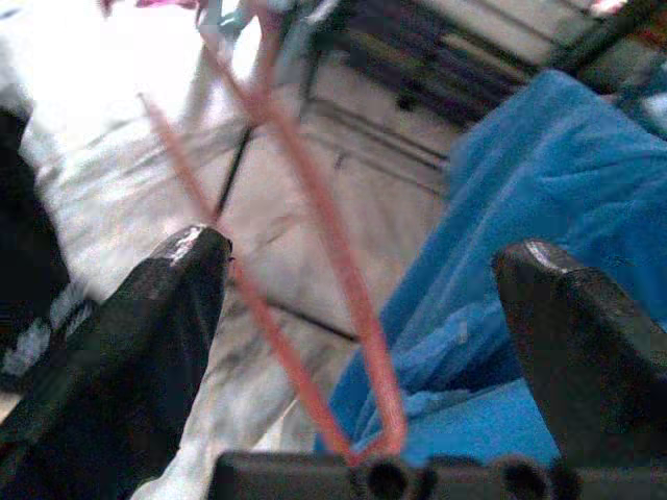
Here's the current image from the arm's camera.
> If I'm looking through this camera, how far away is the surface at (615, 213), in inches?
9.2 in.
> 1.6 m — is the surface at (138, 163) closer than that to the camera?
Yep.
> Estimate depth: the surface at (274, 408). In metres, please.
0.807 m.
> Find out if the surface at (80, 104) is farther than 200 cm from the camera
Nope.
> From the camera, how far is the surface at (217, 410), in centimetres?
76.8 cm.
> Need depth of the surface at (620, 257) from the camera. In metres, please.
0.235 m.
